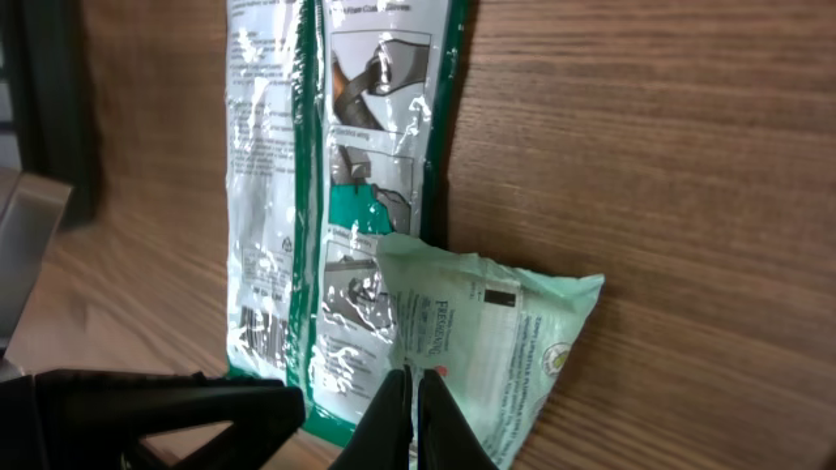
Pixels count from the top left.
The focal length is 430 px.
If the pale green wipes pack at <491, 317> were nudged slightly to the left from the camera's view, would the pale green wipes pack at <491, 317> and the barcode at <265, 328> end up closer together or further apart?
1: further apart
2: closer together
2
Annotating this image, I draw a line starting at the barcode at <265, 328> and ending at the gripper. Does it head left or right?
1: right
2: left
1
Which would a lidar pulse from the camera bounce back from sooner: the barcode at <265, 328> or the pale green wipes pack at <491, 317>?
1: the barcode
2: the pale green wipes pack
2
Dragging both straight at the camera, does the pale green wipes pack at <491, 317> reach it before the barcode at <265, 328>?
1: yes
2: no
1
